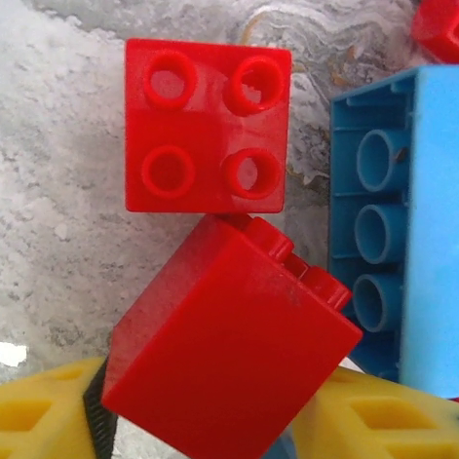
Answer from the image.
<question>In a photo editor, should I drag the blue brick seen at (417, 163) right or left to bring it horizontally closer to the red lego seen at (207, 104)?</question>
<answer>left</answer>
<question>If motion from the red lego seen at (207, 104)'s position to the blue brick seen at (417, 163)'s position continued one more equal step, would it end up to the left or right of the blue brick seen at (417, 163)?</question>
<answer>right</answer>
